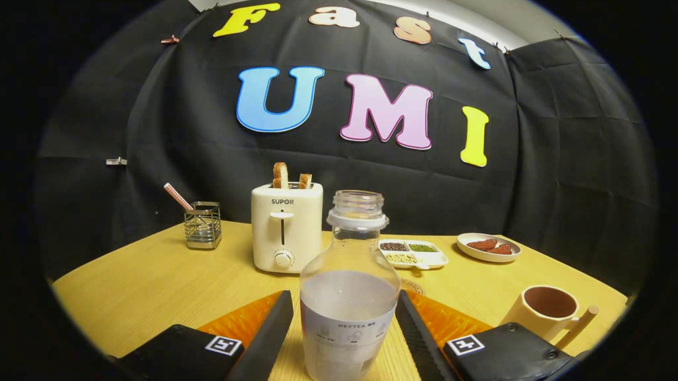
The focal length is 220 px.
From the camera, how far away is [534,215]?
2.378 feet

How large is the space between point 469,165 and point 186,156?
41.89 inches

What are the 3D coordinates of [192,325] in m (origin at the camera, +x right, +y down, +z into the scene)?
(-0.177, 0.174, 0.158)

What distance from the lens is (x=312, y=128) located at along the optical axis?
65.7cm

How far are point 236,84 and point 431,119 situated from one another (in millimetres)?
716

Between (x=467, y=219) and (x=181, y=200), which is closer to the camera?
(x=181, y=200)

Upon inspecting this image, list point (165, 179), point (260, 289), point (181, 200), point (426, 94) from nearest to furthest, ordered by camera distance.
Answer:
point (260, 289) < point (181, 200) < point (165, 179) < point (426, 94)

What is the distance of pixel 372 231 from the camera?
11.1 cm

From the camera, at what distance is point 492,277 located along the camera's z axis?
0.323 m

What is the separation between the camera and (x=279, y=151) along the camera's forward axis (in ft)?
2.122

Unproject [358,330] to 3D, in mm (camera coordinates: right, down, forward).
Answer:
(10, 89, 96)

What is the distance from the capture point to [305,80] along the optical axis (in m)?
0.637

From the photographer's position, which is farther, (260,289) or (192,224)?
(192,224)

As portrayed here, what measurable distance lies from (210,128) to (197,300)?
60.4 cm

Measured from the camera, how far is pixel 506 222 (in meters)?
0.861

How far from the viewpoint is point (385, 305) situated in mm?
102

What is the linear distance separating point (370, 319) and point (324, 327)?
0.028m
